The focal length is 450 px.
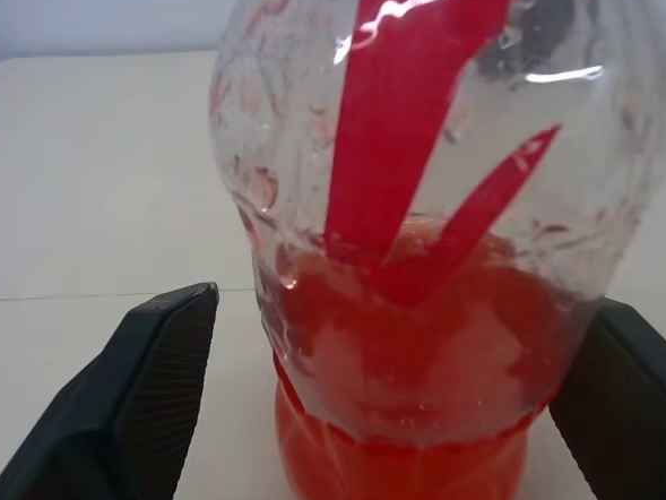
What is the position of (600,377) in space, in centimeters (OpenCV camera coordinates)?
(4.4, 2.1, 7.2)

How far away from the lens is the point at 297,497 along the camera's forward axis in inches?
3.57

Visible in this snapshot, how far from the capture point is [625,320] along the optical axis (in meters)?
0.073

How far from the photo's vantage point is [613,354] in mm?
70

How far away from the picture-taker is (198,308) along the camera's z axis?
0.276 feet

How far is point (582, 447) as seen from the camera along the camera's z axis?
0.250 ft

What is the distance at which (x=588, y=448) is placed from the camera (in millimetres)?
75

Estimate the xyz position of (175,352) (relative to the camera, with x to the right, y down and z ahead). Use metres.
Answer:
(-0.026, 0.017, 0.075)

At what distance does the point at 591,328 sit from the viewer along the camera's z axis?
75 mm

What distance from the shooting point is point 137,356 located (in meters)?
0.065

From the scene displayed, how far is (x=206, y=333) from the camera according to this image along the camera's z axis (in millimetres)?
89

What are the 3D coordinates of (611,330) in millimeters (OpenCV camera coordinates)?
(45, 13, 72)
